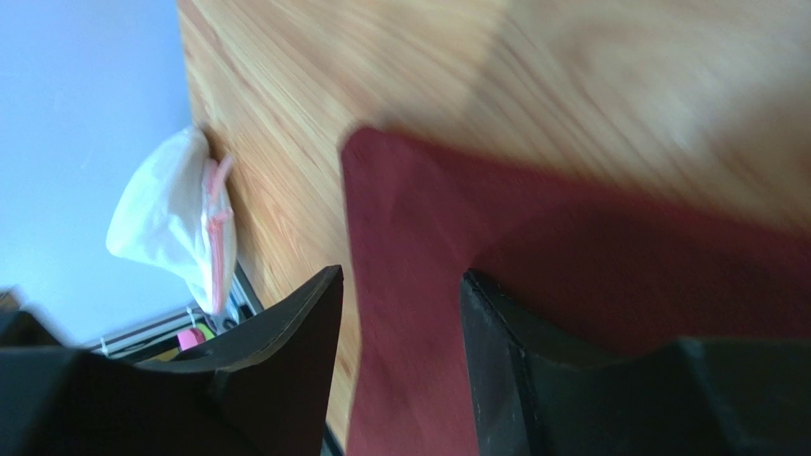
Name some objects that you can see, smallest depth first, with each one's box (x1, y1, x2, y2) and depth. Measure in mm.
dark red cloth: [342, 129, 811, 456]; 109 mm
white zipper pouch: [106, 127, 237, 315]; 370 mm

